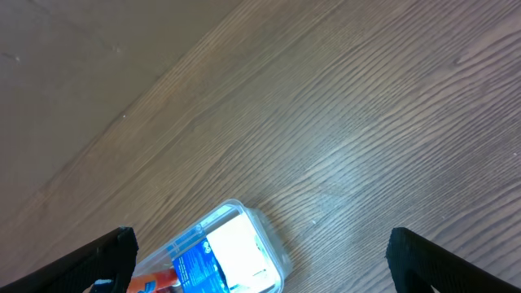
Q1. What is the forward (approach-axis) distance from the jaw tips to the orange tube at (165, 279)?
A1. Approximately 232 millimetres.

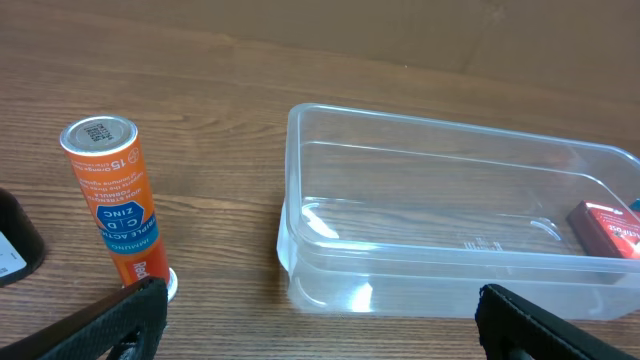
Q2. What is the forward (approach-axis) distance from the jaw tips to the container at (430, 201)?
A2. Approximately 212 millimetres.

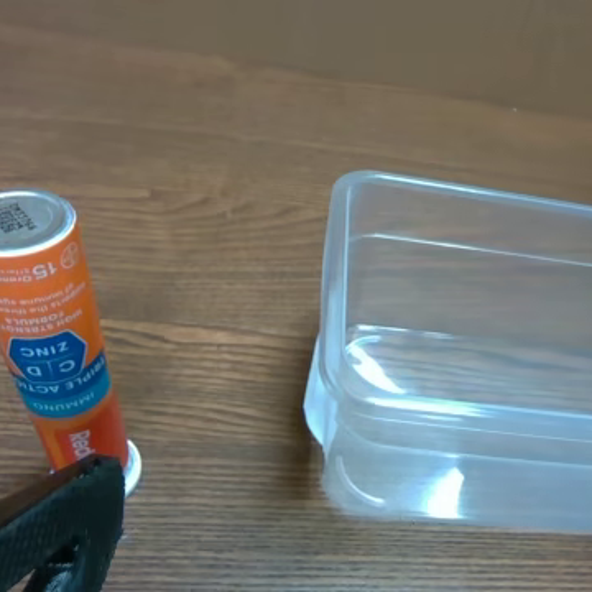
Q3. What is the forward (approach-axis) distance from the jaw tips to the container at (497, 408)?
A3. Approximately 70 millimetres.

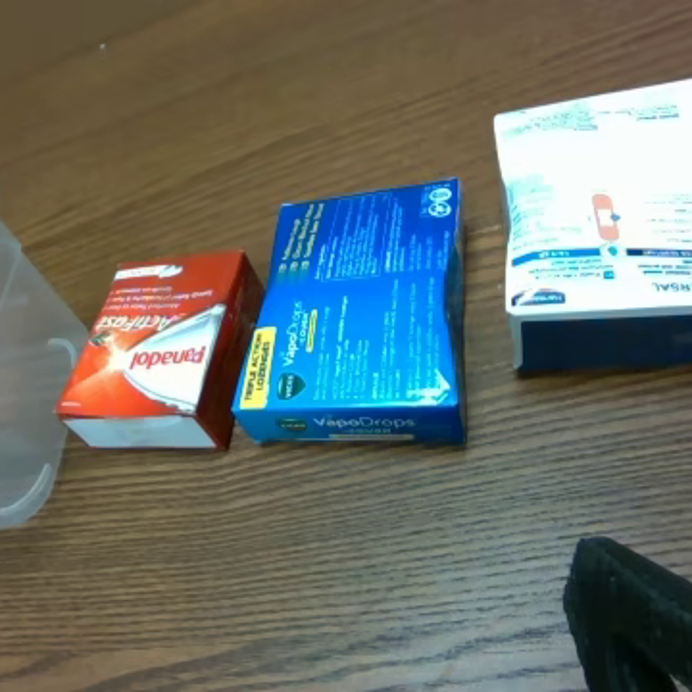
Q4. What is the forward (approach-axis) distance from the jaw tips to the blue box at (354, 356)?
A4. Approximately 130 millimetres.

